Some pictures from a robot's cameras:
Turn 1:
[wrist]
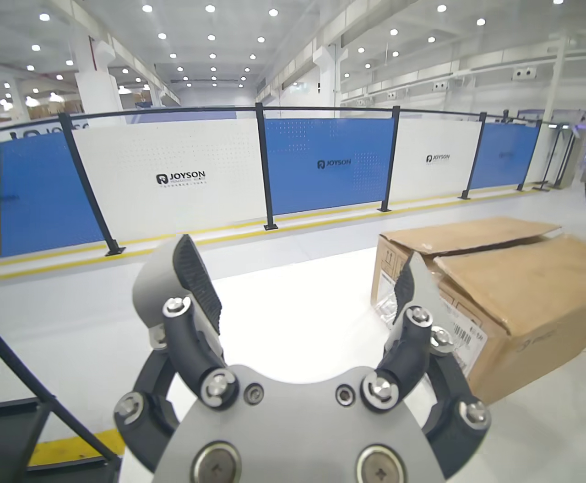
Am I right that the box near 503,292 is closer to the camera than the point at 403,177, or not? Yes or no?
Yes
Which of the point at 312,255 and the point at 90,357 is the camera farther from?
The point at 312,255
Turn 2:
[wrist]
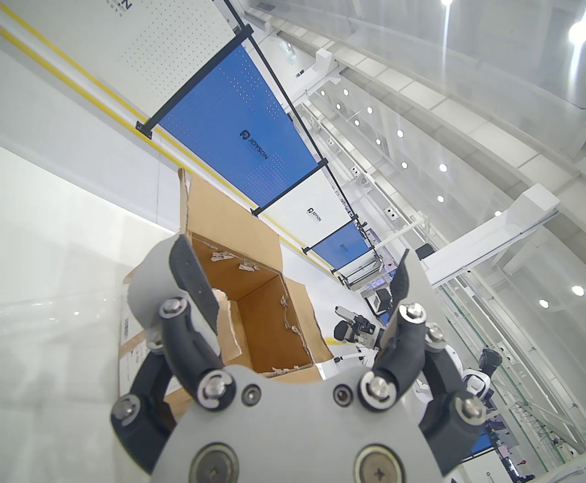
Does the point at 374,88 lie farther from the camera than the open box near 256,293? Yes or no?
Yes
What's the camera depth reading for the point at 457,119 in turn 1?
260 cm
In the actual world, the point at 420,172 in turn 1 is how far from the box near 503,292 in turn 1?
293 cm
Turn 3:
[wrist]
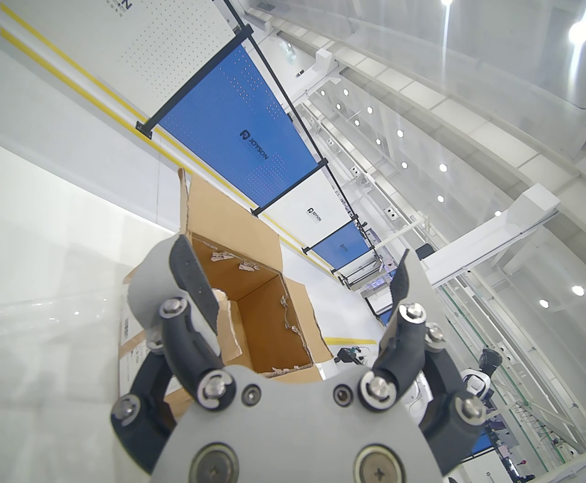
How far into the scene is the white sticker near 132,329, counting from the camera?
32 cm
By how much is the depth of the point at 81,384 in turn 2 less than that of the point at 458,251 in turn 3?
589 cm
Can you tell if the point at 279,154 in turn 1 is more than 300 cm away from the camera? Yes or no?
No
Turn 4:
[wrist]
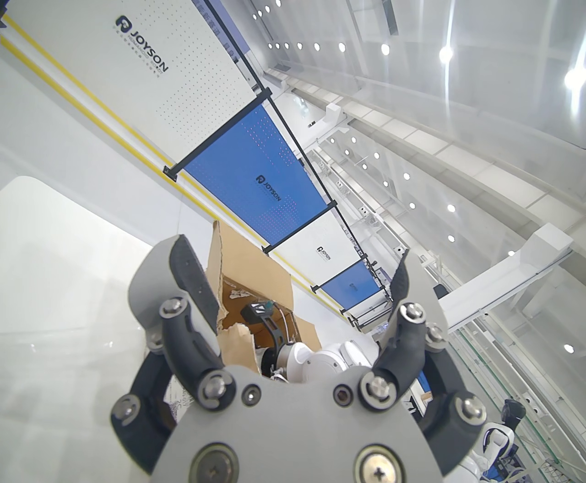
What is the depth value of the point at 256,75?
174 cm
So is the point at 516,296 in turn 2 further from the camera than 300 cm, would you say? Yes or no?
Yes
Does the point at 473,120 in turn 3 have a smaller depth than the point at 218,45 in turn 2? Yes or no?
No
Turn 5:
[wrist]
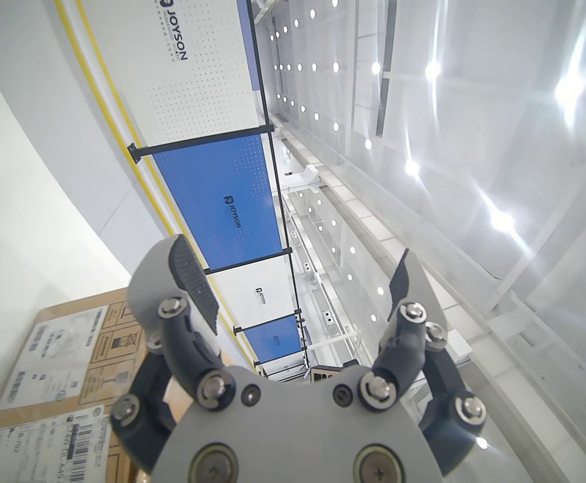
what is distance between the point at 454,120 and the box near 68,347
791 cm
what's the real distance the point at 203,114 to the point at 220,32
57 cm
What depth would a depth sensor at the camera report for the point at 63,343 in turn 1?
108 cm
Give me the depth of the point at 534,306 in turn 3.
717 cm
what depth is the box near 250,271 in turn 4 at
52 cm
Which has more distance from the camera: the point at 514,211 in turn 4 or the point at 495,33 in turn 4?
The point at 514,211 in turn 4
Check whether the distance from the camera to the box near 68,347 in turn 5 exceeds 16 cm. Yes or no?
Yes
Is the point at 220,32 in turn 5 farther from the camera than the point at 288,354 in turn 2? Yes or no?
Yes
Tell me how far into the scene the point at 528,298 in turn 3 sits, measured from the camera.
735 cm
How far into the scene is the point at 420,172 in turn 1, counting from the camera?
270 cm
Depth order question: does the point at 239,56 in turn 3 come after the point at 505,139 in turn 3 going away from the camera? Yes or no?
No
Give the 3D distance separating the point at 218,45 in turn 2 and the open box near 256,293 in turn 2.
191 cm
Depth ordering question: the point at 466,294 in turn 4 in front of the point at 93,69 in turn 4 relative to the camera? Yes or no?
No
